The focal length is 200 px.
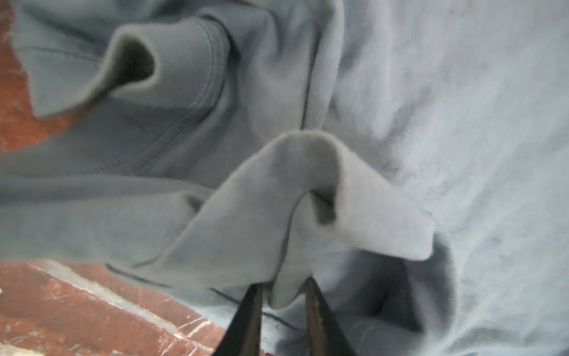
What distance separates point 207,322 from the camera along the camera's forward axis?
0.116m

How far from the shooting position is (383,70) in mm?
105

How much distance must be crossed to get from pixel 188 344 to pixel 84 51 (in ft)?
0.477

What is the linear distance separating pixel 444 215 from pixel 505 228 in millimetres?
46

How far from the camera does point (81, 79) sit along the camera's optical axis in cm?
8.0

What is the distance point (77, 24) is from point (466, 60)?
184 millimetres

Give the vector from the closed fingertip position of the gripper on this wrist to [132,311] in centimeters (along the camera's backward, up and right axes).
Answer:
(-1.6, -1.8, -8.3)

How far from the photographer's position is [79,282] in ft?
0.344

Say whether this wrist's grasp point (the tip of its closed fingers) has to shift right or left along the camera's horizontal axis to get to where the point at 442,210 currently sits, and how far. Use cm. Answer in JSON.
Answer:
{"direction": "right", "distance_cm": 9.7}

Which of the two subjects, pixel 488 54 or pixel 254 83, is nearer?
pixel 254 83

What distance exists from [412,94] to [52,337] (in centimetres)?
23.1

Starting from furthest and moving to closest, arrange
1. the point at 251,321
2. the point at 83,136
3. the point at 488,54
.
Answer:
the point at 488,54
the point at 83,136
the point at 251,321

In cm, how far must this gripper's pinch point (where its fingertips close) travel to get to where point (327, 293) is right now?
3.7

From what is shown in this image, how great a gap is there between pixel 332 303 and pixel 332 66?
12.0 cm

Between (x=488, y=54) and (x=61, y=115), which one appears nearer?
(x=61, y=115)

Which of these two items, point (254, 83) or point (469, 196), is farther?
point (469, 196)

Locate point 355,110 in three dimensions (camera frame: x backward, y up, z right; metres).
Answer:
(-0.106, 0.033, 0.039)

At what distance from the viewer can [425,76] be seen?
0.355 ft

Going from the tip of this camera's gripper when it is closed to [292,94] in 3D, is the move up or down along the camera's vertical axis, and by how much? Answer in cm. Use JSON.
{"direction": "up", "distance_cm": 8.5}

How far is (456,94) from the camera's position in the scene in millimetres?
112

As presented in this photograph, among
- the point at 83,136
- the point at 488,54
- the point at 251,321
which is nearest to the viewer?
the point at 251,321

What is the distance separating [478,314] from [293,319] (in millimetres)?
129

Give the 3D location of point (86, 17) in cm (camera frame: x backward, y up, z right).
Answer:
(-7.6, 5.7, -7.5)

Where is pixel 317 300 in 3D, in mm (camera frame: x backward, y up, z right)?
(-77, -44, 13)

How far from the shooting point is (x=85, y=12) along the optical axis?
0.075m

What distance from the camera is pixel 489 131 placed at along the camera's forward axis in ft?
0.383

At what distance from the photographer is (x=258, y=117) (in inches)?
3.55
